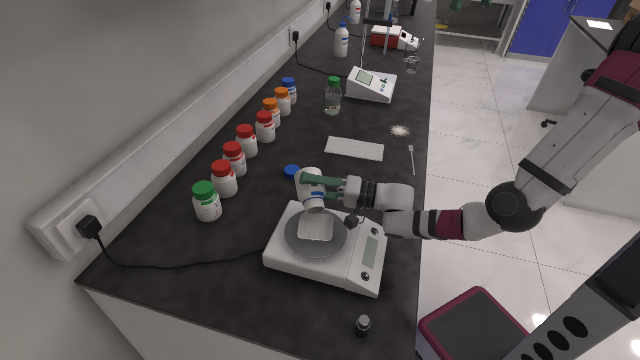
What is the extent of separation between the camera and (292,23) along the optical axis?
1.565 m

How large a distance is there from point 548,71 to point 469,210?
312.3cm

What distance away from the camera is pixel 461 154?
2578 millimetres

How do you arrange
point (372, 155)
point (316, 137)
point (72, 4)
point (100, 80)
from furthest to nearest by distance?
point (316, 137) → point (372, 155) → point (100, 80) → point (72, 4)

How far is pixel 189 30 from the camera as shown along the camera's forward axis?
0.920m

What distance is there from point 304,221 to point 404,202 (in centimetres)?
24.0

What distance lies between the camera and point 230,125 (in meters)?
1.217

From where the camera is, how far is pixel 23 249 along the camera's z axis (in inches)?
23.76

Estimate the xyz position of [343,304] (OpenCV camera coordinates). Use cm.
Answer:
(5.1, 27.1, 70.2)

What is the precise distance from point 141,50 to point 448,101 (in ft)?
10.010

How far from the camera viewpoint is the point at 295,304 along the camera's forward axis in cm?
69.8

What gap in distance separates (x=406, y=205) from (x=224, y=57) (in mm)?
826

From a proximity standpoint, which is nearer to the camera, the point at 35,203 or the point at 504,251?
the point at 35,203

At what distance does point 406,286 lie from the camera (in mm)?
740

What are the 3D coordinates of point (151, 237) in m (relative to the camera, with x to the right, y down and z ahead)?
(-0.426, 0.145, 0.817)

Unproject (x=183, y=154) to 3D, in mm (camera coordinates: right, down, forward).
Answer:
(-429, -80, 1015)

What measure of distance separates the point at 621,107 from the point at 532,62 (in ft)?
14.998

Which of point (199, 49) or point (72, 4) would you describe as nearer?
point (72, 4)

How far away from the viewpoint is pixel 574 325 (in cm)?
80.5

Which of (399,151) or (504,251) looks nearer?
(399,151)

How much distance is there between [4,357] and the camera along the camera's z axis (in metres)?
0.612

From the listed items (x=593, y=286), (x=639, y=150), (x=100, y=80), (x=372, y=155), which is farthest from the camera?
(x=639, y=150)

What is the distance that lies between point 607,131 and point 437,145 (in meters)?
2.289
